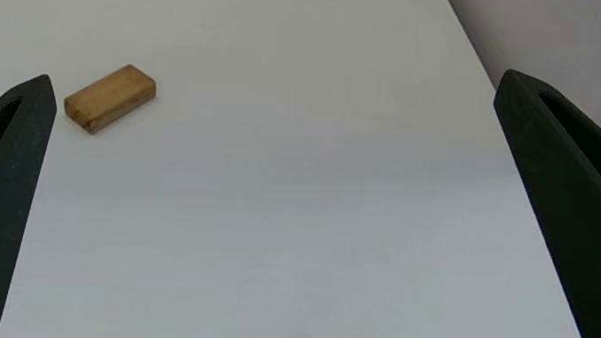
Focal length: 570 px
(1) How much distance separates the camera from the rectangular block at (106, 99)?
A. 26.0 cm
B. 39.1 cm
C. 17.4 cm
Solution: B
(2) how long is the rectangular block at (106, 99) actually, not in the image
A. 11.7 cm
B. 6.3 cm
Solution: B
